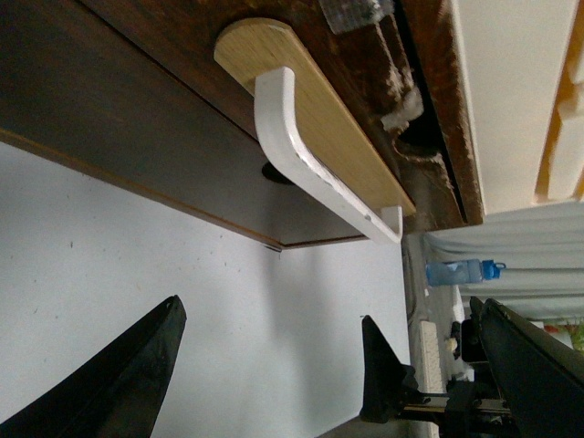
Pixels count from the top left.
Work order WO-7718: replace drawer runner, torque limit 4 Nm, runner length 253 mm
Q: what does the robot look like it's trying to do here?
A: reaching to pull a drawer handle
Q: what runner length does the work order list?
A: The work order lists a runner length of 253 mm.
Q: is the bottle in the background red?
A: no, it's blue
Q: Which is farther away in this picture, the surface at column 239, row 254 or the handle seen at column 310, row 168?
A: surface at column 239, row 254
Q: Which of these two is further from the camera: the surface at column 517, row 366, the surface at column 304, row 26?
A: surface at column 304, row 26
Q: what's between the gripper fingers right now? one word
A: nothing
